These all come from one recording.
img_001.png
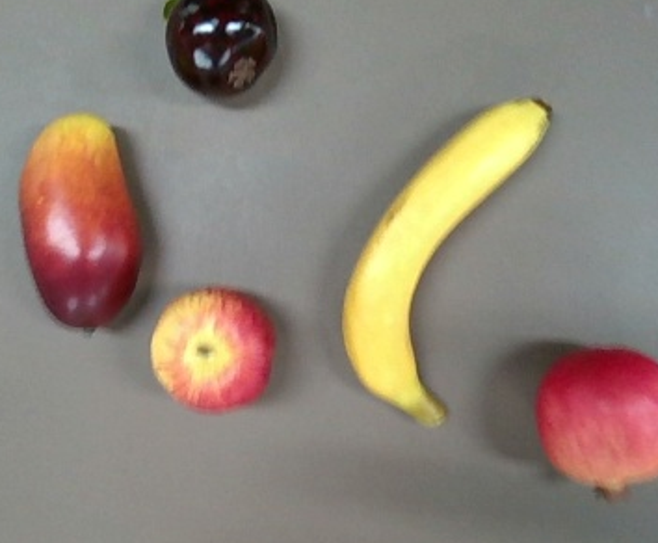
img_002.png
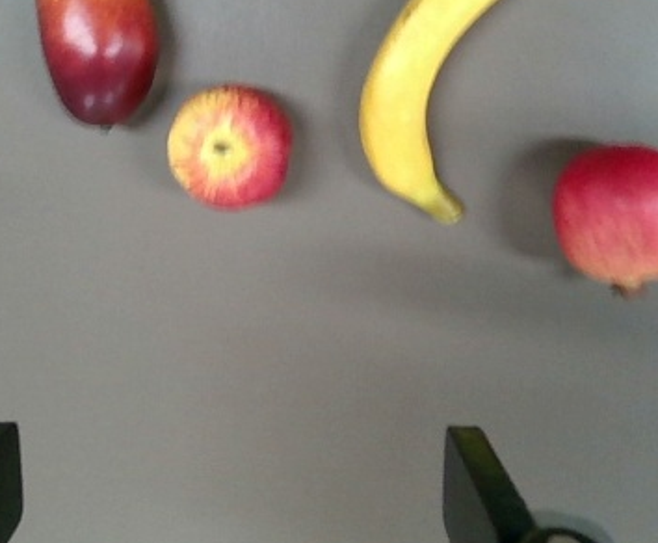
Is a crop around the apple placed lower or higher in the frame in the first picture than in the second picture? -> Lower
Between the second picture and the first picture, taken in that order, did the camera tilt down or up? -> Up
